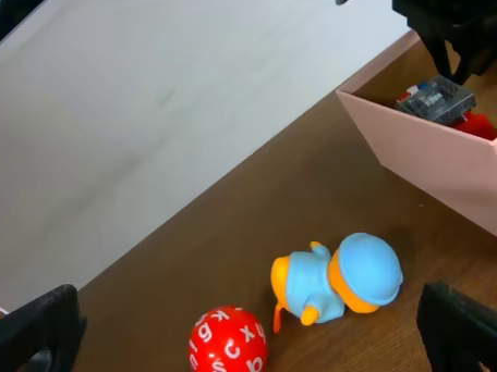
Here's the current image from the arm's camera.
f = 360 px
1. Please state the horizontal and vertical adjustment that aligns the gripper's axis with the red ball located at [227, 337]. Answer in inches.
left by 0.8in / down by 6.0in
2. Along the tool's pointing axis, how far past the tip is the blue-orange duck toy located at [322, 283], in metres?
approximately 0.141m
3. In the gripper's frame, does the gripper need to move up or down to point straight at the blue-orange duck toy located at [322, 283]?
down
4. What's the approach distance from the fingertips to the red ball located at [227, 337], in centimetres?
approximately 11.4cm
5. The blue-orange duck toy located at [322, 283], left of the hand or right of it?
right
